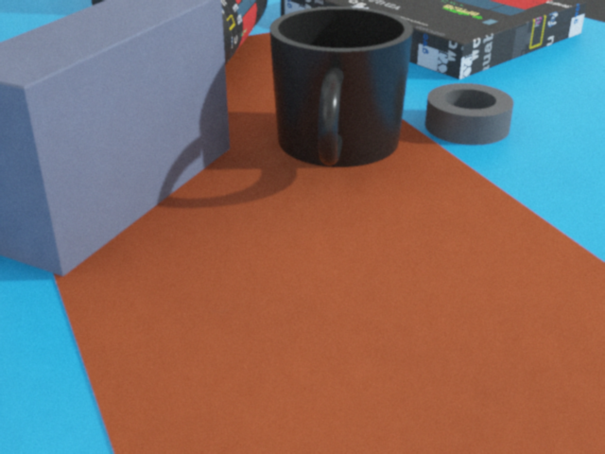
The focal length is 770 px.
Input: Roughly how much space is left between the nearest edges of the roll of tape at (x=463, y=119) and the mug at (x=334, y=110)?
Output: 0.020 m
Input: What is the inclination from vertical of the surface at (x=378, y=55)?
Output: 2 deg
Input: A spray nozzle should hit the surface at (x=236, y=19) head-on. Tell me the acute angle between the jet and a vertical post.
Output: 77 deg
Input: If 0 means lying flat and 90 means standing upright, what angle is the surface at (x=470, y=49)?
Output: 90 deg
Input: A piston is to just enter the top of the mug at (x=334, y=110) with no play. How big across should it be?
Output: 0.071 m
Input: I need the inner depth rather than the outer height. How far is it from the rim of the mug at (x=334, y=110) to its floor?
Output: 0.061 m
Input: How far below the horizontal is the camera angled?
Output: 32 deg
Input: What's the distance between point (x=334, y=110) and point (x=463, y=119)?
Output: 0.112 m
